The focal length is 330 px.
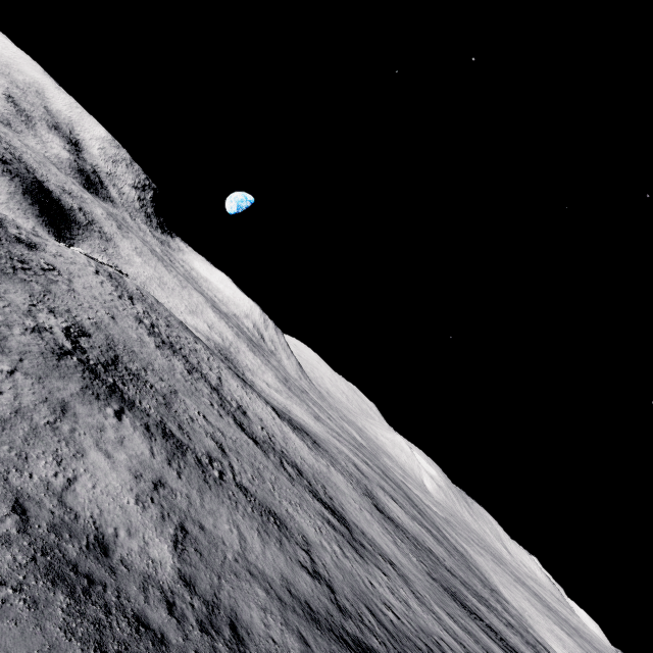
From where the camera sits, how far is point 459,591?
38.3 meters

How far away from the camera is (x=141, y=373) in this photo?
71.1 feet

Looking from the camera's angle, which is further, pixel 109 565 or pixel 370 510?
pixel 370 510

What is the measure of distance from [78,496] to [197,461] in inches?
293

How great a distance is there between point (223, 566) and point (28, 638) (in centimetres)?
632

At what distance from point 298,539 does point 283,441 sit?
20.2 m

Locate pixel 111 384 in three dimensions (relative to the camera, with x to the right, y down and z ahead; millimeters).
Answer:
(-10926, 2933, 16609)

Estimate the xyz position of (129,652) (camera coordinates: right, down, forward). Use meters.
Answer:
(-3.60, 5.94, 5.95)

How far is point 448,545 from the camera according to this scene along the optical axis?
7575 centimetres

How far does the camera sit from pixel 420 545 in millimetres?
46688

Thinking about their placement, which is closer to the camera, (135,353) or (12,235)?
(135,353)

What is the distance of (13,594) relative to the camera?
5520 mm

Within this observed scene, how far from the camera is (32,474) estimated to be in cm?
843

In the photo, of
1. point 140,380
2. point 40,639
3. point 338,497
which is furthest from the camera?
point 338,497

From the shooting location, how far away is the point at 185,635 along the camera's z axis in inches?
283

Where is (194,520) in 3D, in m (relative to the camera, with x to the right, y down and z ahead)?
(-4.70, 6.92, 11.62)

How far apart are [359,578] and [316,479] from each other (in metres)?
15.3

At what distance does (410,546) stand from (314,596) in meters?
32.6

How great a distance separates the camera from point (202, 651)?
7102 millimetres

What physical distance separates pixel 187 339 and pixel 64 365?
1192 inches

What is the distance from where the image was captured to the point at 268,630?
30.2 ft

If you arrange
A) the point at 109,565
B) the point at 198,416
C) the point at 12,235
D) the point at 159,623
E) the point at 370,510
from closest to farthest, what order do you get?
the point at 159,623 < the point at 109,565 < the point at 198,416 < the point at 12,235 < the point at 370,510

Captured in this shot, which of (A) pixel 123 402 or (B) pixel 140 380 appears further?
(B) pixel 140 380
